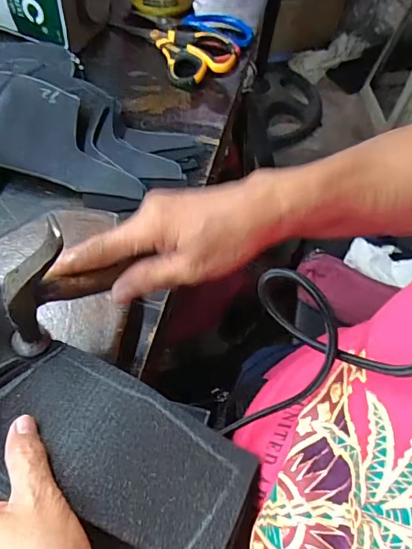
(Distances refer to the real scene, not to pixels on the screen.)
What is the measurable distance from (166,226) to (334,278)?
15.61 inches

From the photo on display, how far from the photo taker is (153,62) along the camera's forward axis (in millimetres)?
588

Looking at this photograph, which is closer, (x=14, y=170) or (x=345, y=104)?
(x=14, y=170)

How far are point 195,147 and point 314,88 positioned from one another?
137.0 centimetres

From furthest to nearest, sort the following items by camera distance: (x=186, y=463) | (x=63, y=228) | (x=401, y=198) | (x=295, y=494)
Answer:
(x=63, y=228) → (x=401, y=198) → (x=186, y=463) → (x=295, y=494)

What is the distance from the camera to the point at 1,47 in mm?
557

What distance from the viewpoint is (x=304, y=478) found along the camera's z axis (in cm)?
23.2

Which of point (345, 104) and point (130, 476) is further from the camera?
point (345, 104)

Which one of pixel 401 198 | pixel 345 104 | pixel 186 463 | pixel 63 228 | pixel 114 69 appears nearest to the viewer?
pixel 186 463

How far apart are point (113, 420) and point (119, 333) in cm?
9.9

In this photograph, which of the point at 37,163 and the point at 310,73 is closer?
the point at 37,163

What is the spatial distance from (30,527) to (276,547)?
0.12 metres

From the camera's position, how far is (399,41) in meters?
1.65

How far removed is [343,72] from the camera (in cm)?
180.9

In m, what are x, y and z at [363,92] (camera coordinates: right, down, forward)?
(0.523, -0.616, 1.690)

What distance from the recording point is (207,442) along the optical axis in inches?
10.55

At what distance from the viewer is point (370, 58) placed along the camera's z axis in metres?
1.79

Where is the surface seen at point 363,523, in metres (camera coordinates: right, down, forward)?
(0.068, 0.110, 0.197)

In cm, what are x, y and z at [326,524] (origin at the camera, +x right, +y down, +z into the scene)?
(5.8, 12.5, 22.0)

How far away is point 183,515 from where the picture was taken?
0.23m

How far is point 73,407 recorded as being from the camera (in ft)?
0.87

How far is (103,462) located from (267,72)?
167.6 centimetres

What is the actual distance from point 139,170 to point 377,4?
1.60 meters
